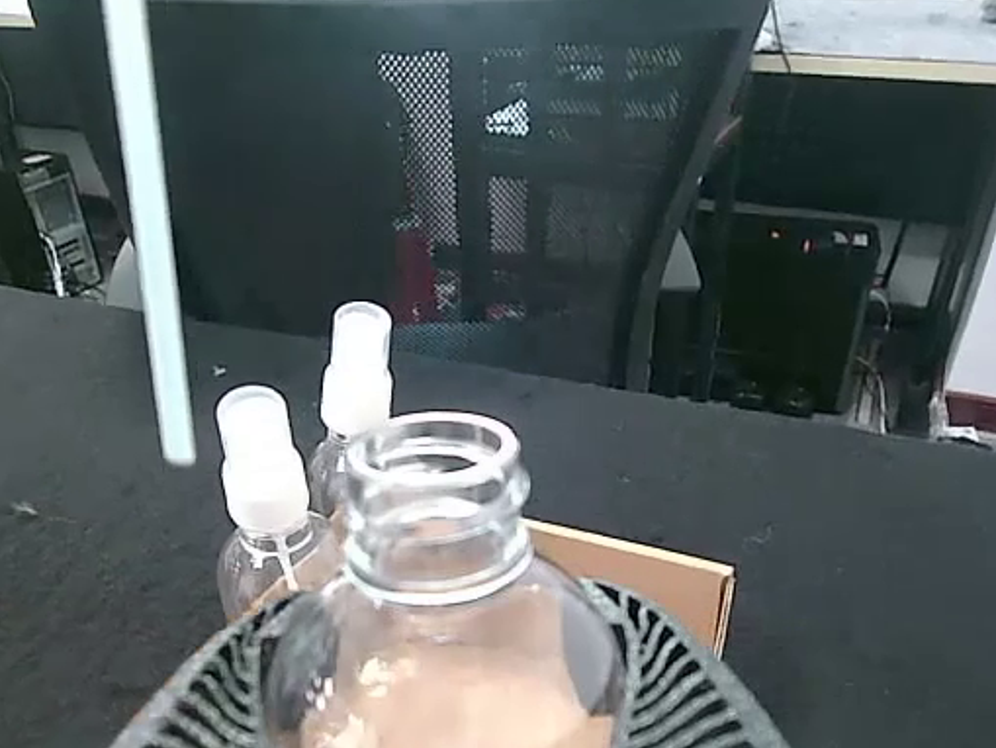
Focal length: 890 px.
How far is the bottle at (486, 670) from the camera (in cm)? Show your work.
Actual size ≈ 4.2 cm
Edges: (271, 670), (621, 670)
Apparent size = 621 - 271 = 350 px
Distance from the camera = focal length * actual size / apparent size = 890 * 4.2 / 350 = 10.7 cm
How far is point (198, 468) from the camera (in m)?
0.42
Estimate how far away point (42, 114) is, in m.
2.19
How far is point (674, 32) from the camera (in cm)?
52.4
